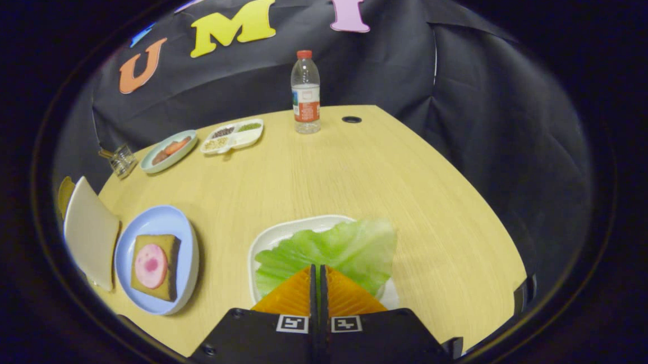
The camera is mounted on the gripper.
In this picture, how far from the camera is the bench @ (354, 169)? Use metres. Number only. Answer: 0.320
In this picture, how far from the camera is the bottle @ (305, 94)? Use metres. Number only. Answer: 0.355
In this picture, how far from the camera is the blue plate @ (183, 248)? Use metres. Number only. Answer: 0.172
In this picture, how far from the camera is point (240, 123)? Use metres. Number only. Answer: 0.484
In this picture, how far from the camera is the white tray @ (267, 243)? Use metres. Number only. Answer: 0.201
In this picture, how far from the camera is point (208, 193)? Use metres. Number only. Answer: 0.281
